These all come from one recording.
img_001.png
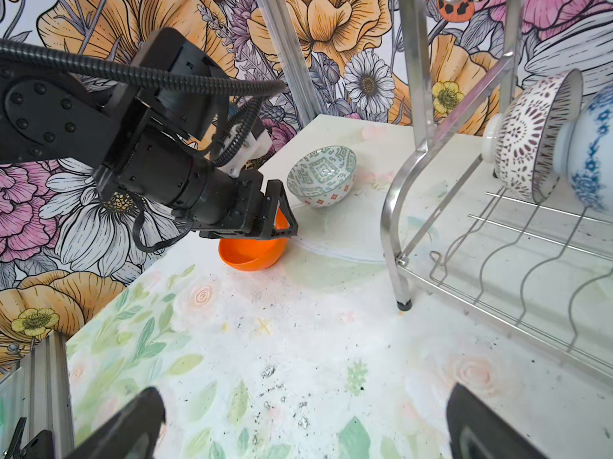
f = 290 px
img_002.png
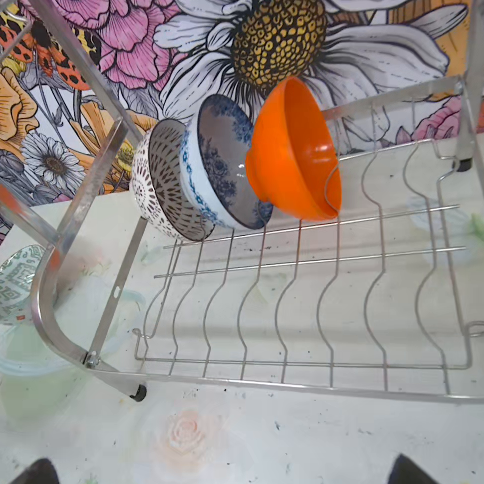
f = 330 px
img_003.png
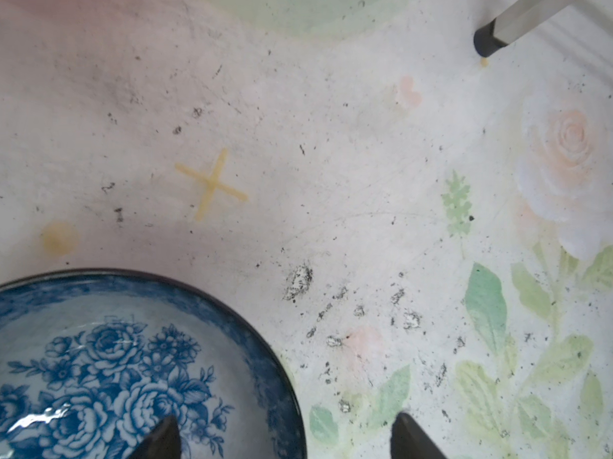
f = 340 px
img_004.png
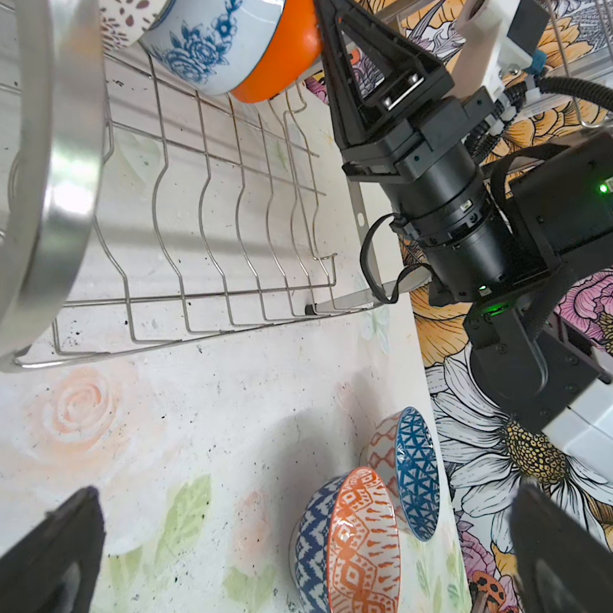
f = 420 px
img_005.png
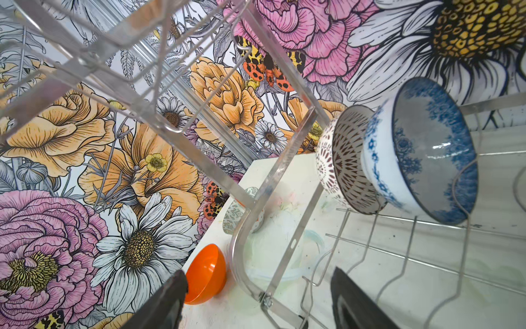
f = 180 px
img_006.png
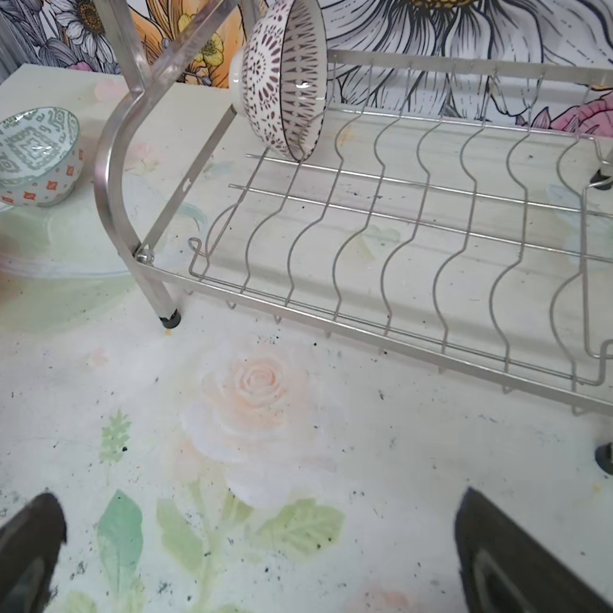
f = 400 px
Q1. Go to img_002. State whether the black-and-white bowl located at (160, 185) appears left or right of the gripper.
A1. left

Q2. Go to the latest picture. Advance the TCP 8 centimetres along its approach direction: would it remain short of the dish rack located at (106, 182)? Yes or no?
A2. yes

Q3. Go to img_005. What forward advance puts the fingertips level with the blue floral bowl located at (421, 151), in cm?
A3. 12.4 centimetres

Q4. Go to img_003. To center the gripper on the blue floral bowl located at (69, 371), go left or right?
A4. left

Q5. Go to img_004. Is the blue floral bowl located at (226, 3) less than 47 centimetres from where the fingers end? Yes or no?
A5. yes

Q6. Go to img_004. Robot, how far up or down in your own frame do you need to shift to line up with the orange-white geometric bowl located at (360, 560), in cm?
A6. down: 27.2 centimetres

